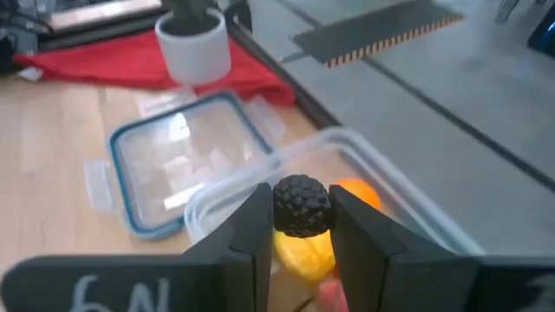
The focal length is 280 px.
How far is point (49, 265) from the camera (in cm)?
3.4
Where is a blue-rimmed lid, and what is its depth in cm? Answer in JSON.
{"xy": [176, 150], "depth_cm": 33.9}
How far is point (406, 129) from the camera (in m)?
1.539
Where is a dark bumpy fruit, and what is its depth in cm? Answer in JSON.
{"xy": [303, 212], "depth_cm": 9.7}
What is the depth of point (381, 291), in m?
0.065
